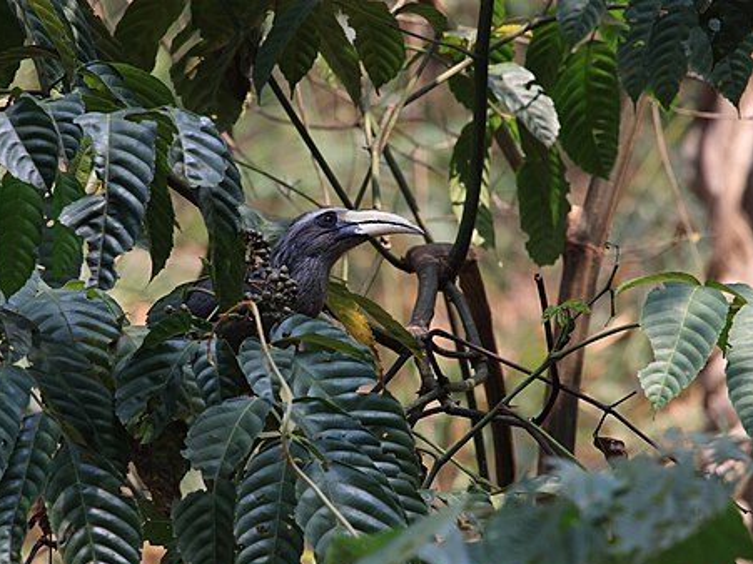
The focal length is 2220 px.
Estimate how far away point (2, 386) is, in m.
1.994
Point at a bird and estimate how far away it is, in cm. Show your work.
Location: (298, 264)
Edges: (154, 307), (391, 214)
Apparent size = √((391 − 154)² + (307 − 214)²) = 255 px
Physical size ≈ 29.8 cm
Distance from the camera = focal length × physical size ÷ apparent size = 2220 × 29.8 ÷ 255 = 259.4 cm
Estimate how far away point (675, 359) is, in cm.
220.3
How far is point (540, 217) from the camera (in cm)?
294.9
